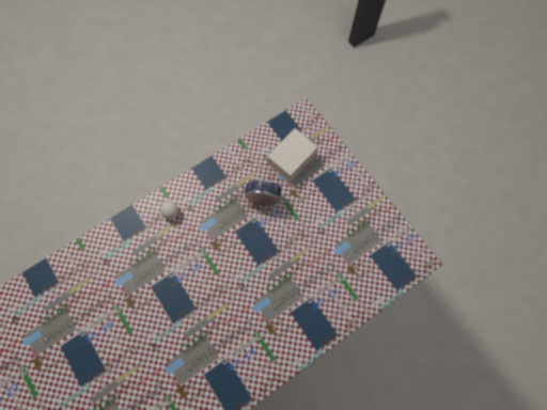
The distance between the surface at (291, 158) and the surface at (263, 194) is 0.124 metres.
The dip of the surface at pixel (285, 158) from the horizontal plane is 0 deg.
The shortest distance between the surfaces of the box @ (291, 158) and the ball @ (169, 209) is 0.241 metres.
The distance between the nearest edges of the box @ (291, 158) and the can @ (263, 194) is 0.037 metres.
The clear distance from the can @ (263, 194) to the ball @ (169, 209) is 0.159 metres.
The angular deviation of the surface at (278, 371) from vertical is 90 deg.
